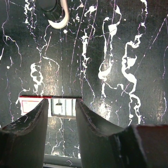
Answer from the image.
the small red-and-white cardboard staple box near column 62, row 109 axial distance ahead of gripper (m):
0.056
